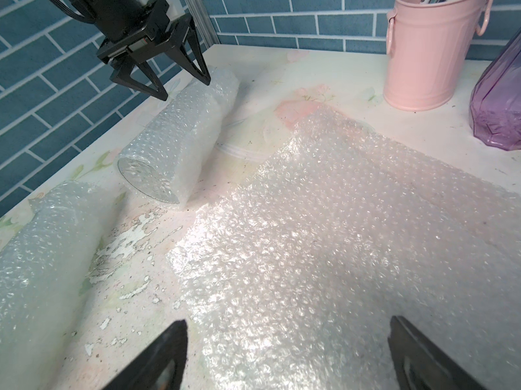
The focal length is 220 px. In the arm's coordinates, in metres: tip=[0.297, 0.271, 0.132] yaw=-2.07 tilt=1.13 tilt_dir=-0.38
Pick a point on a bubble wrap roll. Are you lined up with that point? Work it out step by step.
Bubble wrap roll: at (161, 161)
Spot straight below the gripper: (316, 353)
Error right in the image ≈ -0.163 m
Error up in the image ≈ 0.180 m
Image right, in the arm's axes = (cos(yaw), sin(yaw)) = (cos(-2.07), sin(-2.07)) = (-0.479, -0.878)
Image up, in the arm's axes = (-sin(yaw), cos(yaw)) = (0.878, -0.479)
Move = error right * image right + error up * image up = -0.163 * (-0.479, -0.878) + 0.180 * (0.878, -0.479) = (0.236, 0.057) m
Target = tip + move = (0.297, 0.271) + (0.236, 0.057) = (0.533, 0.328) m
Distance to move = sqrt(0.236^2 + 0.057^2) = 0.243 m
Lined up (within 0.02 m)? 0.243 >= 0.02, so no
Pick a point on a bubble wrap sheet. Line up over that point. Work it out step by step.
Bubble wrap sheet: at (359, 233)
Spot straight below the gripper: (316, 353)
Error right in the image ≈ 0.053 m
Error up in the image ≈ 0.099 m
Image right, in the arm's axes = (cos(yaw), sin(yaw)) = (cos(-2.07), sin(-2.07)) = (-0.479, -0.878)
Image up, in the arm's axes = (-sin(yaw), cos(yaw)) = (0.878, -0.479)
Move = error right * image right + error up * image up = 0.053 * (-0.479, -0.878) + 0.099 * (0.878, -0.479) = (0.062, -0.094) m
Target = tip + move = (0.297, 0.271) + (0.062, -0.094) = (0.359, 0.177) m
Distance to move = sqrt(0.062^2 + (-0.094)^2) = 0.113 m
Lined up before moving (within 0.02 m)? 0.113 >= 0.02, so no
